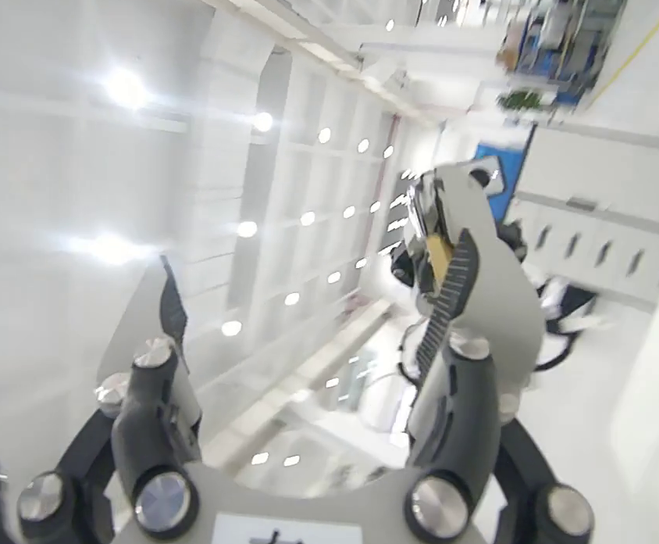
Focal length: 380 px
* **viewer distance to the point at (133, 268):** 339.4 centimetres.
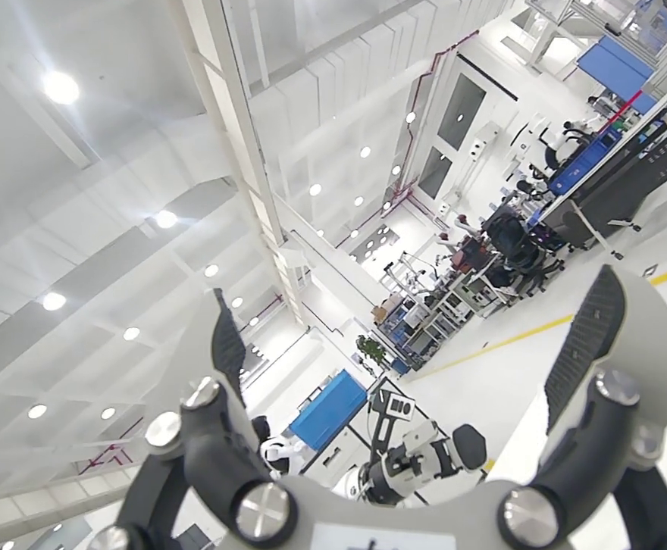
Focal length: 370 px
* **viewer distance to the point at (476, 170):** 531.8 centimetres.
